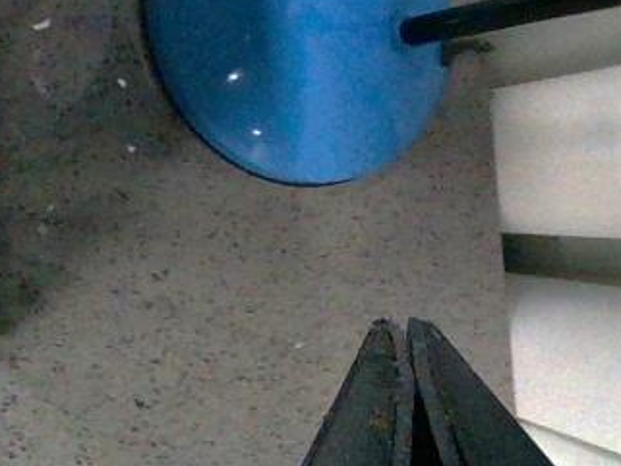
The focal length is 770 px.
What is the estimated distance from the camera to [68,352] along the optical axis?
0.28 meters

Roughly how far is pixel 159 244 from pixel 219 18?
0.09 m

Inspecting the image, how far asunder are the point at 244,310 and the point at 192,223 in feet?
0.14

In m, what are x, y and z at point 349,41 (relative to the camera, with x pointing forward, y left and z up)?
(0.302, -0.015, 0.076)

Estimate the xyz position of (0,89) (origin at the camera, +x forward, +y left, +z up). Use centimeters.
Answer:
(26.3, 10.7, 4.9)

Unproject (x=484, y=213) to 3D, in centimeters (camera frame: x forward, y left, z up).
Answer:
(37.5, -8.5, 1.0)

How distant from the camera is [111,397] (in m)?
0.29

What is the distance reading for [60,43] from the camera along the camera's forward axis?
272 mm

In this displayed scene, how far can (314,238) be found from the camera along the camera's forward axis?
32.7 cm

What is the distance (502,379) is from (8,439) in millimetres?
227

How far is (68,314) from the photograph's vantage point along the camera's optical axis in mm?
277

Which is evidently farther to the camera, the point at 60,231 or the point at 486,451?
the point at 60,231

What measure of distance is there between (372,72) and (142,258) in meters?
0.12

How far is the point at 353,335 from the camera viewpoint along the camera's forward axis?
33.8 centimetres

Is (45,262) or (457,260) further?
(457,260)

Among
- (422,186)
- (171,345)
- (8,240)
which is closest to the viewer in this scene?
(8,240)

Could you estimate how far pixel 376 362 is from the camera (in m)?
0.09

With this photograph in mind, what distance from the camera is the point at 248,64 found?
0.29 metres

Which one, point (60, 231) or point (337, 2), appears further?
point (337, 2)

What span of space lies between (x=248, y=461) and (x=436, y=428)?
24.7cm

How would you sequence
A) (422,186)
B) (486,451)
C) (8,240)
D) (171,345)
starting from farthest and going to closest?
1. (422,186)
2. (171,345)
3. (8,240)
4. (486,451)

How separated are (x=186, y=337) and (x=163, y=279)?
2.5 cm

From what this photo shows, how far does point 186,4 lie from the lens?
27.9 cm
